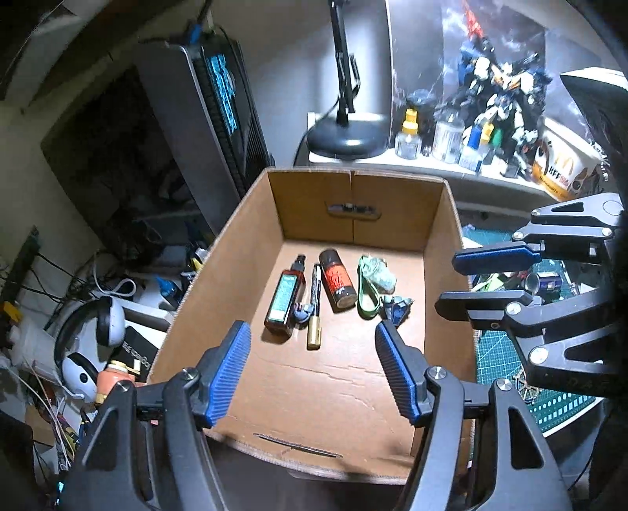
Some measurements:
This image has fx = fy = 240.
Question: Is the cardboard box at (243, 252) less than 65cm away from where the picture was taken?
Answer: Yes

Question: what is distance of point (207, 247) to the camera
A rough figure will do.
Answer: Approximately 50cm.

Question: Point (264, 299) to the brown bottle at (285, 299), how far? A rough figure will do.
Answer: Approximately 6cm.

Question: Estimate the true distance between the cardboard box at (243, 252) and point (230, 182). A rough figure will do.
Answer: My estimate is 11cm.

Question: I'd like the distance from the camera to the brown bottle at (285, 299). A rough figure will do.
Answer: I'd estimate 34cm.

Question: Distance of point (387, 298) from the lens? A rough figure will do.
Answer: About 32cm from the camera.

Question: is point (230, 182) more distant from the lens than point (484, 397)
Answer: Yes

